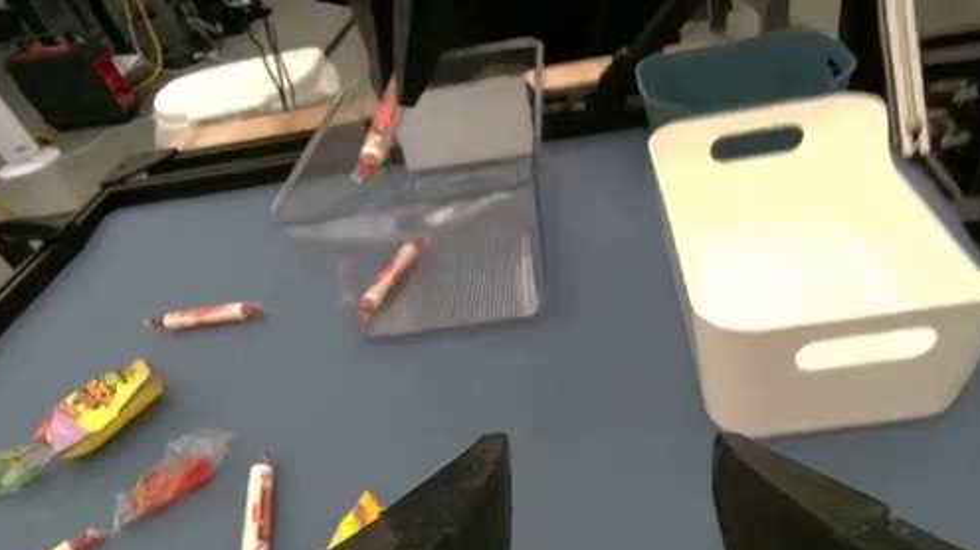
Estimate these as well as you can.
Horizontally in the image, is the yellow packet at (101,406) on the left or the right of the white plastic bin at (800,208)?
Left

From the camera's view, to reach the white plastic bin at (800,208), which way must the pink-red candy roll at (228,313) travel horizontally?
Right

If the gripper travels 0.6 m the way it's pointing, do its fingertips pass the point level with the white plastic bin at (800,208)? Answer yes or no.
Yes

